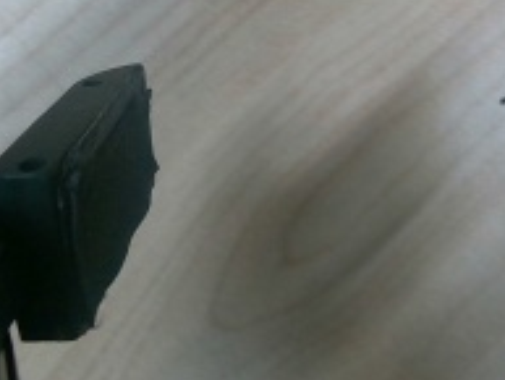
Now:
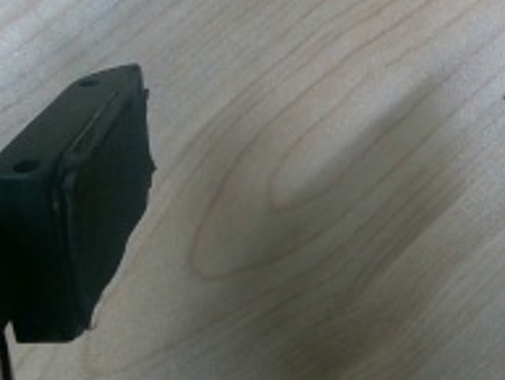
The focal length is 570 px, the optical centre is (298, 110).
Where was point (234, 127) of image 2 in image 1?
[248, 185]
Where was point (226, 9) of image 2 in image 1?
[236, 72]
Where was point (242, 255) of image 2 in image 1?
[260, 306]
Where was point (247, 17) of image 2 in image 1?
[256, 79]
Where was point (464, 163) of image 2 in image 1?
[469, 211]
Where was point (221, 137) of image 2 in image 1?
[236, 195]
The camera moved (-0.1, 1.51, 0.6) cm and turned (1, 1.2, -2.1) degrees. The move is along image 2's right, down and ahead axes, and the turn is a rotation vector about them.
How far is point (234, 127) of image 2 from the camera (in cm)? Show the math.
Same point in image 1: (248, 185)
Lens distortion: small
With the camera's turn undone = (248, 185) rotated by (-1, -1.2, 2.1) degrees = (233, 193)
Disparity in y = 193 - 127 = 66 px
Pixels from centre = 193 - 110 = 83 px
Depth = (focal length * move down - pixels from centre * move ahead) / disparity = (570 * 1.51 - 83 * 0.6) / 66 = (860.7 - 49.8) / 66 = 810.9 / 66 = 12.3 cm
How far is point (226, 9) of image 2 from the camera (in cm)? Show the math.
Same point in image 1: (236, 72)
Lens distortion: small
With the camera's turn undone = (236, 72) rotated by (-1, -1.2, 2.1) degrees = (225, 79)
Disparity in y = 79 - 9 = 70 px
Pixels from centre = 79 - 110 = -31 px
Depth = (focal length * move down - pixels from centre * move ahead) / disparity = (570 * 1.51 - (-31) * 0.6) / 70 = (860.7 - (-18.6)) / 70 = 879.3 / 70 = 12.6 cm
